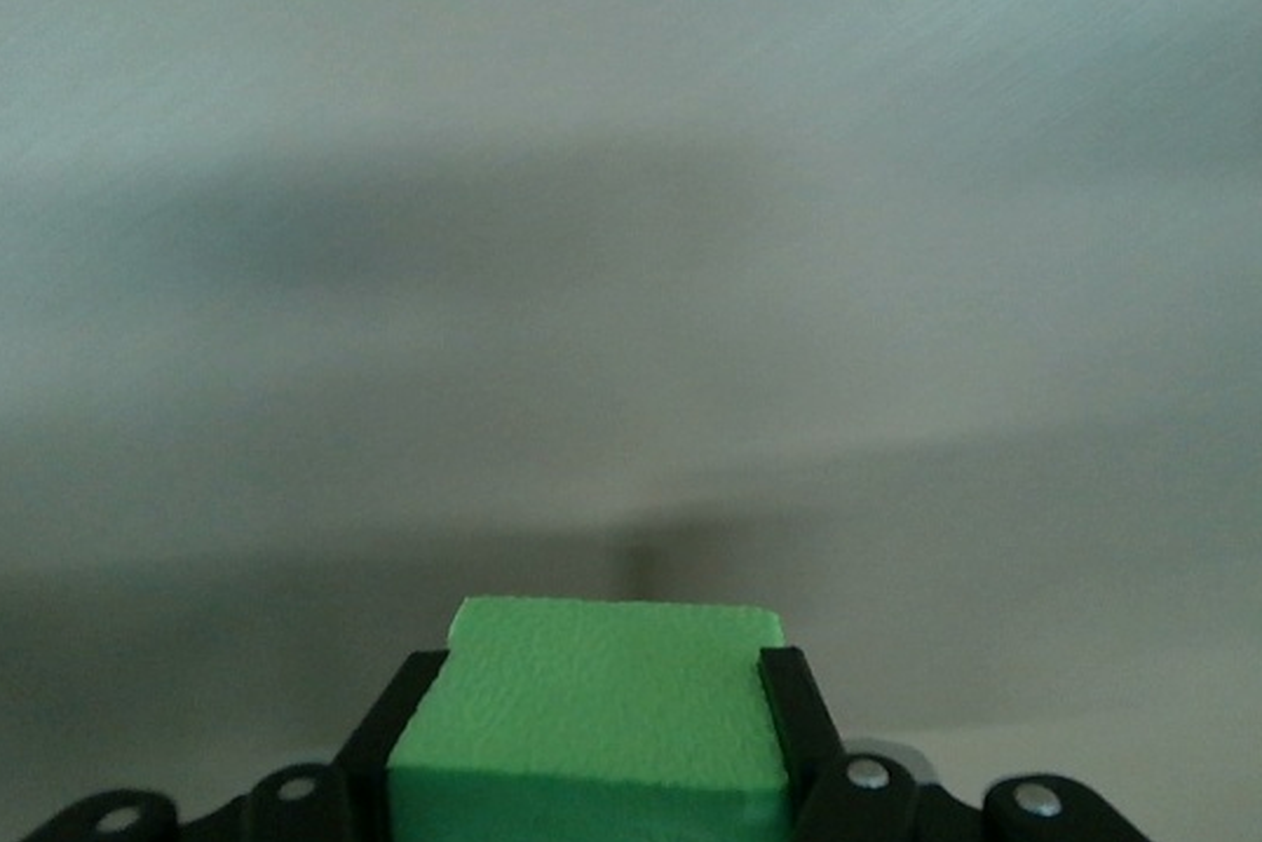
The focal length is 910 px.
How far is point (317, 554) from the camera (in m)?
0.220
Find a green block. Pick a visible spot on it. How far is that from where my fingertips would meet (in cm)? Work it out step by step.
Where the fingertips would meet: at (607, 683), depth ≈ 16.4 cm
Green block: at (585, 761), depth ≈ 12.2 cm
Forward = object depth − fingertip depth = 12.2 − 16.4 = -4.2 cm
Right of the fingertips ≈ 0.0 cm
Down from the fingertips ≈ -0.5 cm
Straight-line distance = √(forward² + right² + down²) = √((-4.2)² + 0.0² + (-0.5)²) = 4.2 cm
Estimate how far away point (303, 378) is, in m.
0.209
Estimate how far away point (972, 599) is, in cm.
22.2
